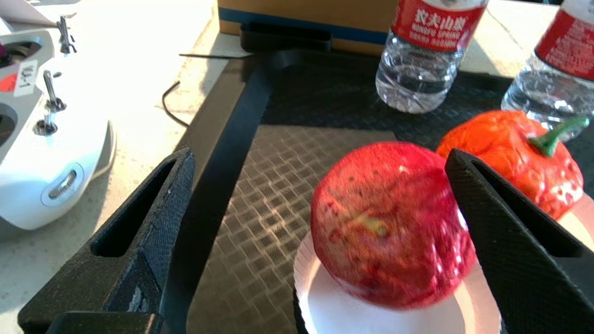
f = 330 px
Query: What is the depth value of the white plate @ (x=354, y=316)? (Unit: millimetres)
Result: 169 mm
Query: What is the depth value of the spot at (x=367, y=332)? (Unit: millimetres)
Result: 164 mm
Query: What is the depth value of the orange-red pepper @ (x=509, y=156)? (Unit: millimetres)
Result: 175 mm
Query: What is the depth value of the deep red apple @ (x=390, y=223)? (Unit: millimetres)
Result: 127 mm
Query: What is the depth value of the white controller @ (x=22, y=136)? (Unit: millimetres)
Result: 170 mm
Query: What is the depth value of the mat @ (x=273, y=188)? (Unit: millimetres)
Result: 228 mm
